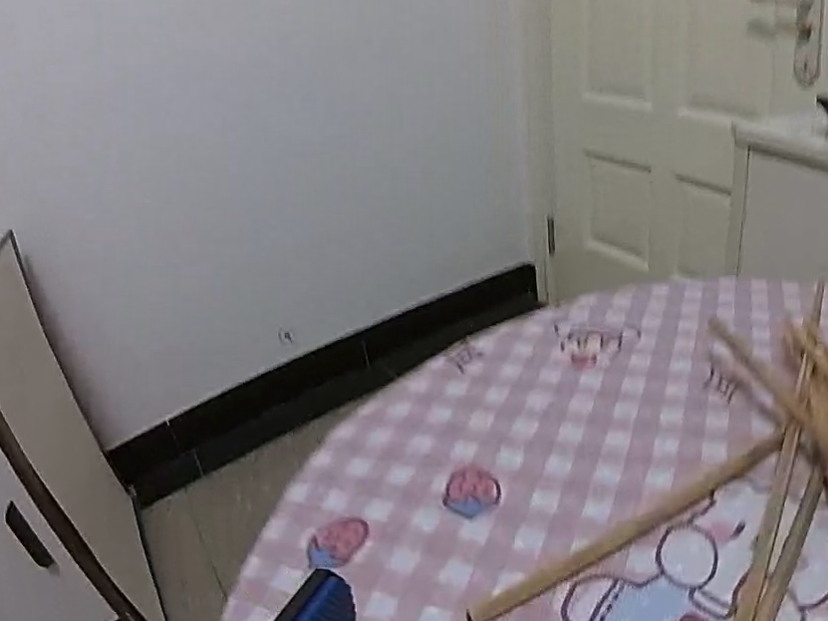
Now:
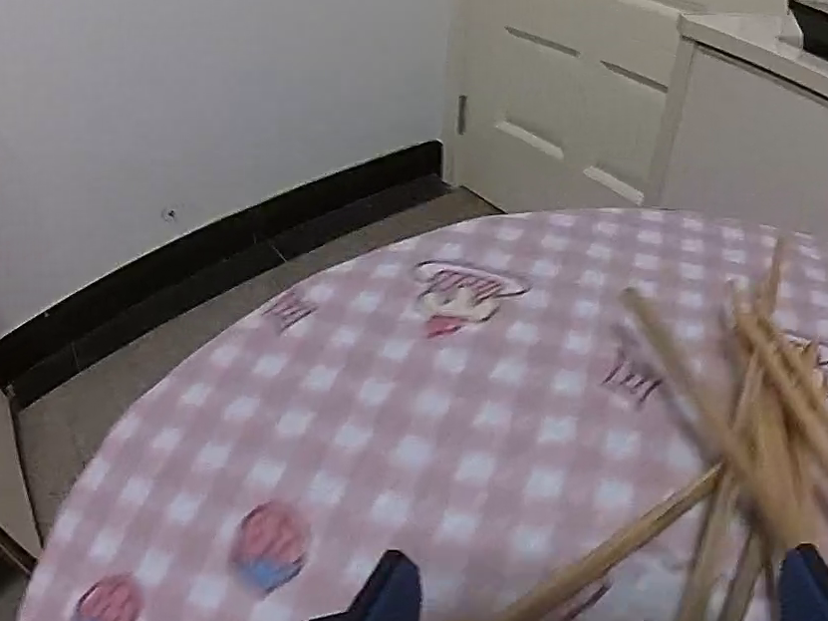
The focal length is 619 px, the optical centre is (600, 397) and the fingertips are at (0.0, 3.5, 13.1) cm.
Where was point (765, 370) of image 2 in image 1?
[814, 364]
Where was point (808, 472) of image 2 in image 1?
out of view
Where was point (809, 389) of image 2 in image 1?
out of view
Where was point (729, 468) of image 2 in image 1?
[792, 423]
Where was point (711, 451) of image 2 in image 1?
[781, 420]
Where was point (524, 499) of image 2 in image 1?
[652, 456]
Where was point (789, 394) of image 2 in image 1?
out of view
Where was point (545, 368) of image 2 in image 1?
[659, 381]
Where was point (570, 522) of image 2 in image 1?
[685, 467]
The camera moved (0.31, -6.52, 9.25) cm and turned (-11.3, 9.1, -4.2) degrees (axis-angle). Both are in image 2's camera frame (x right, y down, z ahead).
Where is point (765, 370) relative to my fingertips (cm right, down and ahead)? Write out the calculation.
In image 1: (814, 364)
Lens distortion: small
Without the rotation = (814, 364) rotated by (11.3, -9.1, 4.2) degrees = (719, 255)
Parallax in y = 255 - 370 = -115 px
Pixels from centre = 255 - 397 = -142 px
Depth = (focal length * move down - pixels from centre * move ahead) / parallax = (619 * (-6.52) - (-142) * 9.25) / (-115) = (-4035.88 - (-1313.5)) / (-115) = -2722.38 / (-115) = 23.7 cm
Right of the camera: about 6.5 cm
Down from the camera: about -1.1 cm
From the fingertips = (right, down, depth) - fingertips = (6.5, -1.1, 23.7) - (0.0, 3.5, 13.1) = (6.5, -4.6, 10.6) cm
If I closed now, would that point be between the fingertips? no
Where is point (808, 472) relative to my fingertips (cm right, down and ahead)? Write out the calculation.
In image 1: out of view, so can't triangulate
Estimated depth: about 22.1 cm
Right of the camera: about 7.8 cm
Down from the camera: about 2.8 cm
From the fingertips = (right, down, depth) - fingertips = (7.8, 2.8, 22.1) - (0.0, 3.5, 13.1) = (7.8, -0.7, 9.0) cm
If I closed now, would that point be between the fingertips? no
